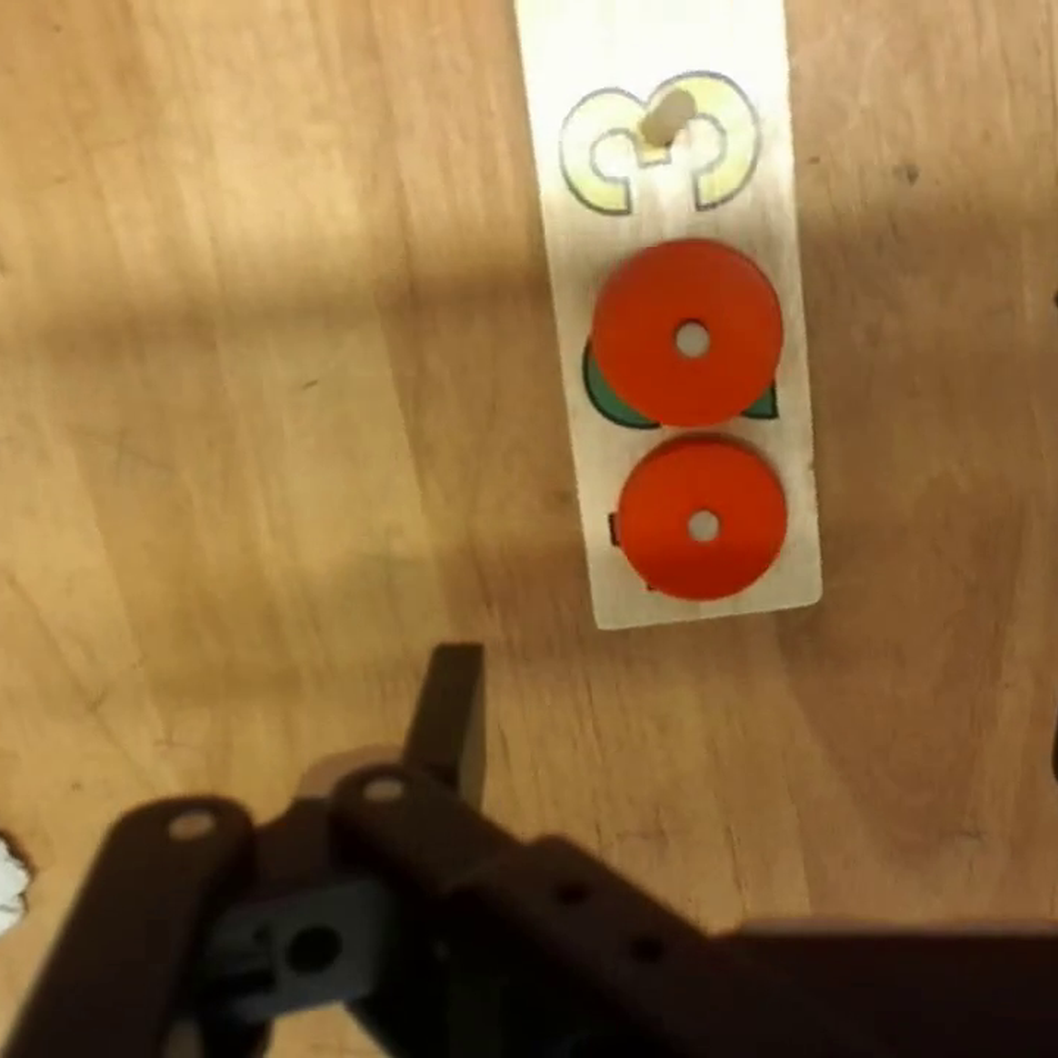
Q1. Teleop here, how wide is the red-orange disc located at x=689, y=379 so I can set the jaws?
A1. Roughly 1.5 inches

